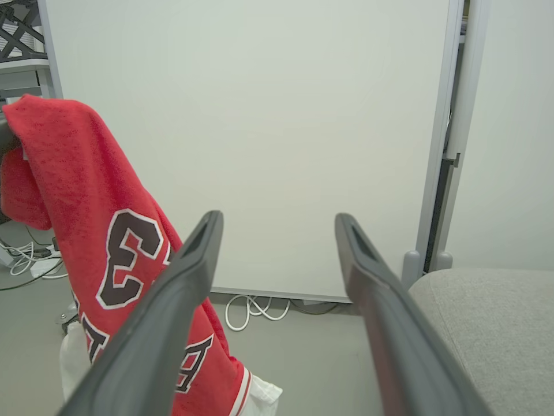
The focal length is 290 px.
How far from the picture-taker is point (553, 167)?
61.4 cm

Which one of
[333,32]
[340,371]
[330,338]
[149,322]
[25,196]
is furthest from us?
[330,338]

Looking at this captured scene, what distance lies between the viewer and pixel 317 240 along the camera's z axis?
2.561ft

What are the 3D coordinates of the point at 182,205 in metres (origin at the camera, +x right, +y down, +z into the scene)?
(-0.273, -0.007, 0.814)

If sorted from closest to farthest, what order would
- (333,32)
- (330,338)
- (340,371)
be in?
(333,32), (340,371), (330,338)

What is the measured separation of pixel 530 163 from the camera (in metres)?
0.620

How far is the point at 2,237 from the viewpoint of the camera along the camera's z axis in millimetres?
1526

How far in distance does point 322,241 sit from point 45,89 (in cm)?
103.2

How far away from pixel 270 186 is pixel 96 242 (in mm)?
587

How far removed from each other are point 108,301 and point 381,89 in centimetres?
65.0

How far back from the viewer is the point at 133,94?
72.7cm

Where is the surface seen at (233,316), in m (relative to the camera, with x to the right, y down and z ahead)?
(-0.136, 0.336, 0.878)

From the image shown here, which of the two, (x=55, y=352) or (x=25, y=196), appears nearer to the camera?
(x=25, y=196)

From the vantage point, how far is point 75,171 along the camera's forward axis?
17.0 cm

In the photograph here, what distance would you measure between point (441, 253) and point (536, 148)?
0.323 metres

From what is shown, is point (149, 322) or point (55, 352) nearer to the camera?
point (149, 322)

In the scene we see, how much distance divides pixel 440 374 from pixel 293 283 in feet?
2.667

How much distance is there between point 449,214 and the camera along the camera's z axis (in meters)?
0.697

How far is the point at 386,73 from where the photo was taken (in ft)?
2.013

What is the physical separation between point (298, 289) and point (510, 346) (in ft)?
1.920

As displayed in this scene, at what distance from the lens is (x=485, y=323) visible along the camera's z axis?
345 mm

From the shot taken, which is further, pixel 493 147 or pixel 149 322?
pixel 493 147

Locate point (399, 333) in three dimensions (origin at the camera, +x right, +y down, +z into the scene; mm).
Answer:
(28, 29, 63)
